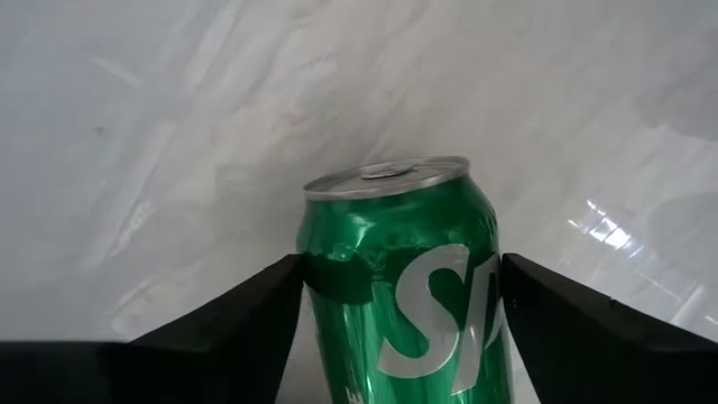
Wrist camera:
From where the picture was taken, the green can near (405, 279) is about 8.6cm away.
